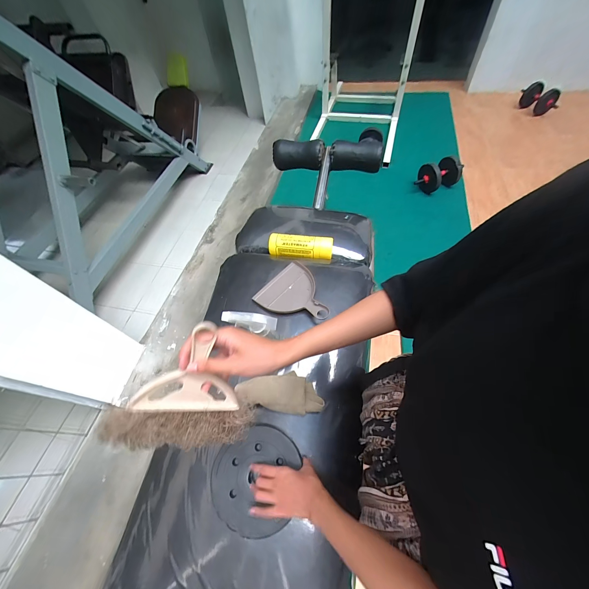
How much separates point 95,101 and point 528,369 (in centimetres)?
222.5

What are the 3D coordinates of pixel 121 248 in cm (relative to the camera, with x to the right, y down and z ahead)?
(-145.0, -38.4, 223.1)

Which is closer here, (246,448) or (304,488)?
(304,488)

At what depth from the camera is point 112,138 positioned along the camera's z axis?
2.143 meters

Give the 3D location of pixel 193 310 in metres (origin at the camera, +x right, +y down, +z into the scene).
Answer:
(-0.555, 0.091, 1.466)

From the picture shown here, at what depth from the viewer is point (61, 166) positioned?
1.346m

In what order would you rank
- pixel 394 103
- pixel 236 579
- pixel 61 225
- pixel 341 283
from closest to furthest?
pixel 236 579, pixel 341 283, pixel 61 225, pixel 394 103

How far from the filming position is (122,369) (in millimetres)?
1252

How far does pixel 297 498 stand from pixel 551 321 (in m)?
0.426

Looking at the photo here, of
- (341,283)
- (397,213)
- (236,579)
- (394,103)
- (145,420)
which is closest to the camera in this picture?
(145,420)

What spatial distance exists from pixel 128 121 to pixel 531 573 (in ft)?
7.888

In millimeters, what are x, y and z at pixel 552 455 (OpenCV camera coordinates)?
(268, 167, 276)

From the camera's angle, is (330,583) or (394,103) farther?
(394,103)

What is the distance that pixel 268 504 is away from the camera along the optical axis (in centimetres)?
44.8

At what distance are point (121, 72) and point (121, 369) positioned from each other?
1862 mm

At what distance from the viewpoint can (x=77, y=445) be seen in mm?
1162

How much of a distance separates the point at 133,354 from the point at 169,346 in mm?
166

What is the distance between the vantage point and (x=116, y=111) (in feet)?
5.296

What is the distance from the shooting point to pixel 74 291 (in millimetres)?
1582

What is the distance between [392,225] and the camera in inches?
71.27

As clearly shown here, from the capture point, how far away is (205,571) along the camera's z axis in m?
0.475

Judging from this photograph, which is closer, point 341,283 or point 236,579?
point 236,579

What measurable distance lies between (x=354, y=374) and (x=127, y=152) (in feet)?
8.811
